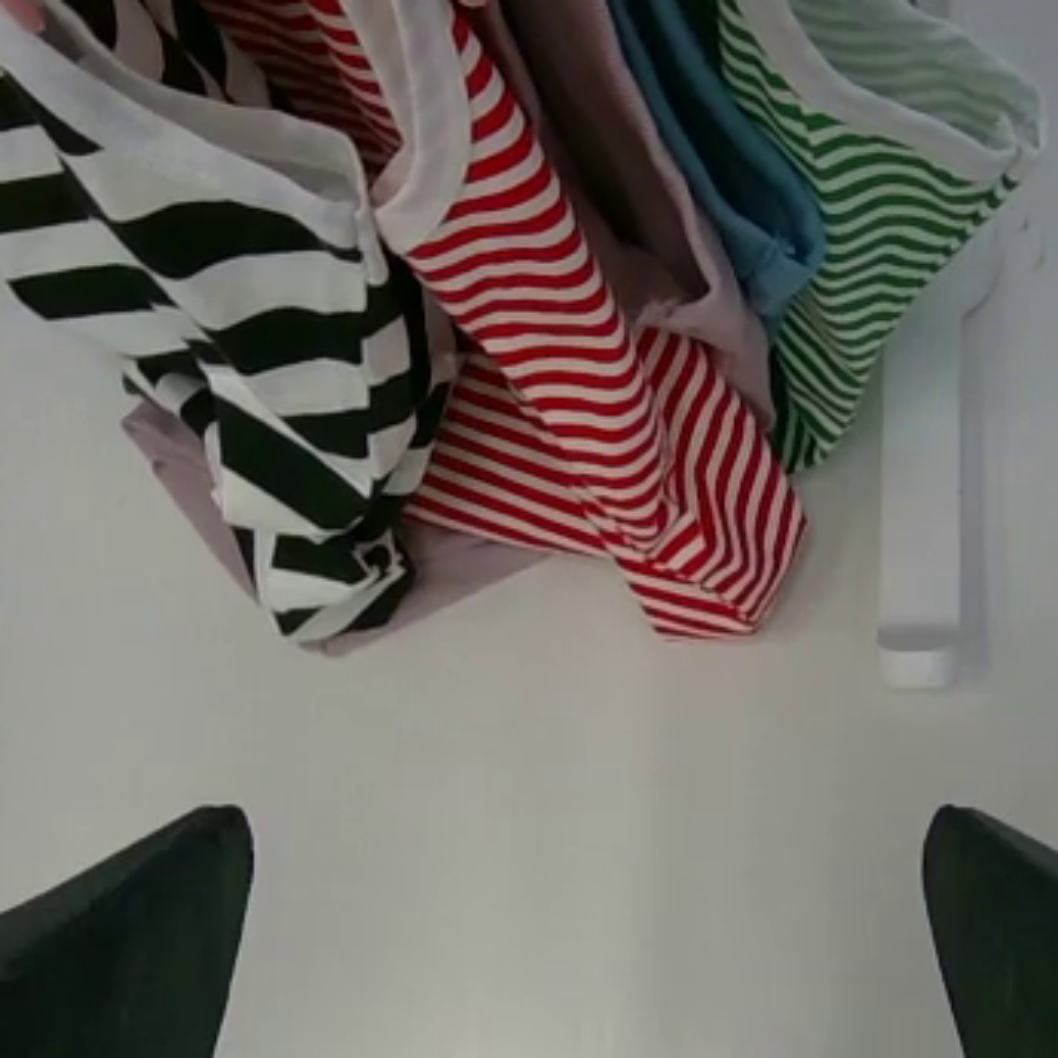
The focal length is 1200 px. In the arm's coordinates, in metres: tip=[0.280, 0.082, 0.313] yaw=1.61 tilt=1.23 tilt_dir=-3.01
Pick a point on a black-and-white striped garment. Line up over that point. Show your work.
Black-and-white striped garment: at (188, 224)
Where the gripper would land: (813, 1009)
Gap right in the picture ≈ -0.117 m
Gap up in the picture ≈ 0.172 m
Picture right, in the arm's axes = (cos(yaw), sin(yaw)) = (cos(1.61), sin(1.61)) = (-0.039, 0.999)
Picture up, in the arm's axes = (-sin(yaw), cos(yaw)) = (-0.999, -0.039)
Move = gap right × picture right + gap up × picture up = -0.117 × (-0.039, 0.999) + 0.172 × (-0.999, -0.039) = (-0.167, -0.124) m
Goal = tip + move = (0.280, 0.082) + (-0.167, -0.124) = (0.113, -0.042) m
Length of the move = √((-0.167)² + (-0.124)²) = 0.208 m
Lined up before the move (within 0.02 m)? 0.208 ≥ 0.02, so no
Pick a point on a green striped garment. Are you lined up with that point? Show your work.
Green striped garment: at (906, 123)
Where the gripper would land: (813, 1009)
Gap right in the picture ≈ 0.053 m
Gap up in the picture ≈ 0.181 m
Picture right, in the arm's axes = (cos(yaw), sin(yaw)) = (cos(1.61), sin(1.61)) = (-0.039, 0.999)
Picture up, in the arm's axes = (-sin(yaw), cos(yaw)) = (-0.999, -0.039)
Move = gap right × picture right + gap up × picture up = 0.053 × (-0.039, 0.999) + 0.181 × (-0.999, -0.039) = (-0.183, 0.046) m
Goal = tip + move = (0.280, 0.082) + (-0.183, 0.046) = (0.097, 0.128) m
Length of the move = √((-0.183)² + 0.046²) = 0.189 m
Lined up (within 0.02 m)? 0.189 ≥ 0.02, so no
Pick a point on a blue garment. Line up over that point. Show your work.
Blue garment: at (762, 209)
Where the gripper would land: (813, 1009)
Gap right in the picture ≈ 0.016 m, after correcting for the viewing angle (in raw pixels, the point is left of the landing spot)
Gap up in the picture ≈ 0.190 m
Picture right, in the arm's axes = (cos(yaw), sin(yaw)) = (cos(1.61), sin(1.61)) = (-0.039, 0.999)
Picture up, in the arm's axes = (-sin(yaw), cos(yaw)) = (-0.999, -0.039)
Move = gap right × picture right + gap up × picture up = 0.016 × (-0.039, 0.999) + 0.190 × (-0.999, -0.039) = (-0.190, 0.009) m
Goal = tip + move = (0.280, 0.082) + (-0.190, 0.009) = (0.090, 0.091) m
Length of the move = √((-0.190)² + 0.009²) = 0.190 m
Lined up before the move (within 0.02 m)? 0.190 ≥ 0.02, so no
